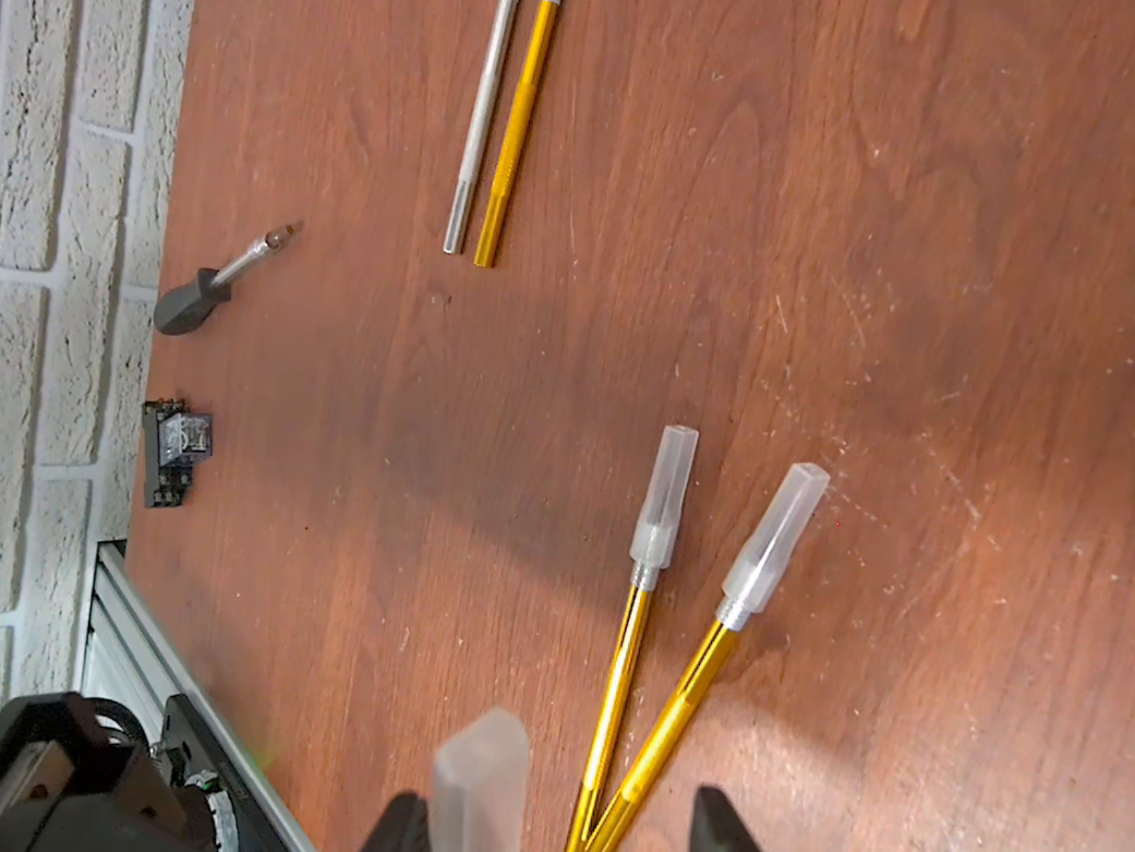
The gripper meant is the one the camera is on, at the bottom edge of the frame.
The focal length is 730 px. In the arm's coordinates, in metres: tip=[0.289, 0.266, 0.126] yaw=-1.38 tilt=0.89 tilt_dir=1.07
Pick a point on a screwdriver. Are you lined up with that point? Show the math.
Screwdriver: pixel (218, 286)
Going straight down, the gripper lands at: (565, 836)
Error right in the picture ≈ -0.409 m
Error up in the picture ≈ 0.147 m
Picture right, in the arm's axes = (cos(yaw), sin(yaw)) = (cos(-1.38), sin(-1.38)) = (0.190, -0.982)
Picture up, in the arm's axes = (-sin(yaw), cos(yaw)) = (0.982, 0.190)
Move = error right × picture right + error up × picture up = -0.409 × (0.190, -0.982) + 0.147 × (0.982, 0.190) = (0.067, 0.430) m
Target = tip + move = (0.289, 0.266) + (0.067, 0.430) = (0.356, 0.696) m
Distance to move = √(0.067² + 0.430²) = 0.435 m
Lined up (within 0.02 m)? 0.435 ≥ 0.02, so no
